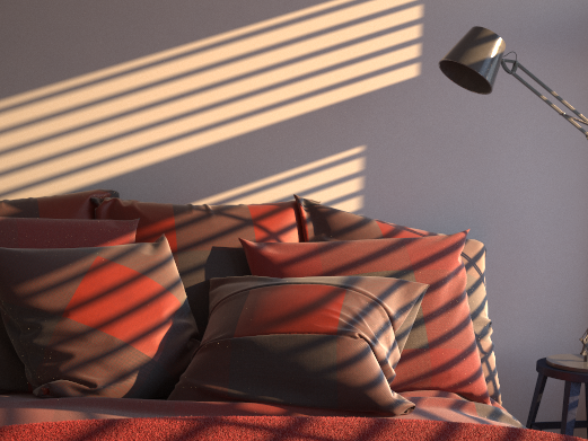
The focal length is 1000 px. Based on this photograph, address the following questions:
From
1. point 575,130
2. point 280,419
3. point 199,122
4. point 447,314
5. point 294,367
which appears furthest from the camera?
point 575,130

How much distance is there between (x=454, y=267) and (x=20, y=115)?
154cm

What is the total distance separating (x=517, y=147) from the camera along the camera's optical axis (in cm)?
377

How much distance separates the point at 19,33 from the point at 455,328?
174cm

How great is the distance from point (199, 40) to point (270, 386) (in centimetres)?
146

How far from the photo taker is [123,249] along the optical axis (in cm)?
298

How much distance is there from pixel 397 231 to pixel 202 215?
0.67m

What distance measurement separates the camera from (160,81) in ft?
11.5

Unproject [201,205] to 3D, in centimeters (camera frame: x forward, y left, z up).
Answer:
(335, 30, 5)

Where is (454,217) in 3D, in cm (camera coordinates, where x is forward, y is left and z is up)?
(374, -61, 1)

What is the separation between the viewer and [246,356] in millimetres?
2594

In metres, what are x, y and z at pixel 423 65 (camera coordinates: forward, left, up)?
(3.68, -0.48, 0.57)

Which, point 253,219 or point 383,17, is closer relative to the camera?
point 253,219

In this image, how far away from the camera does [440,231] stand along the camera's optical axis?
374 cm

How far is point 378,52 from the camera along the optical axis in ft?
12.0

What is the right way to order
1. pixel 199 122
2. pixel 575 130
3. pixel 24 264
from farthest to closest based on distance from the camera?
pixel 575 130 > pixel 199 122 > pixel 24 264

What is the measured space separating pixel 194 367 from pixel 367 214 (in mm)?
1233

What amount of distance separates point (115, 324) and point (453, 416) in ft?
3.03

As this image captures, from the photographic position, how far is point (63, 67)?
346 cm

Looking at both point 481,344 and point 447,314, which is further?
point 481,344

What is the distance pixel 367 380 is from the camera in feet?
8.27

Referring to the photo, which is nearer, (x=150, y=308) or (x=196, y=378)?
(x=196, y=378)

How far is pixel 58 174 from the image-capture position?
3474mm
